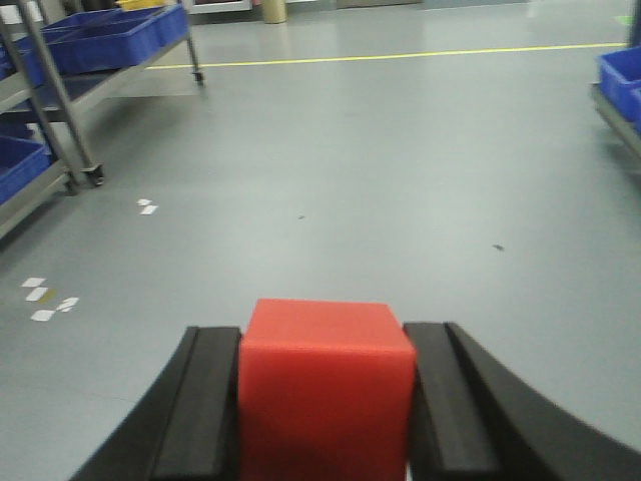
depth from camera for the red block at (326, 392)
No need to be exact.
Approximately 10 cm.

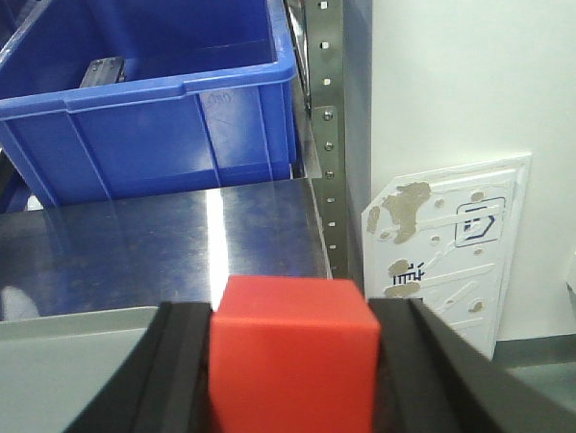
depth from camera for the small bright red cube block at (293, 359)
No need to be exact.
Approximately 9 cm.

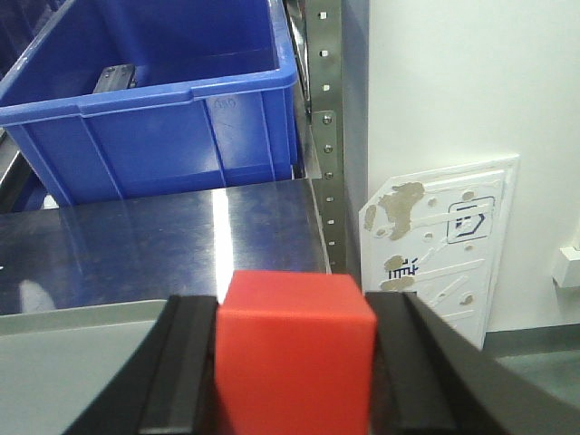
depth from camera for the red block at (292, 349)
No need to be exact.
Approximately 9 cm.

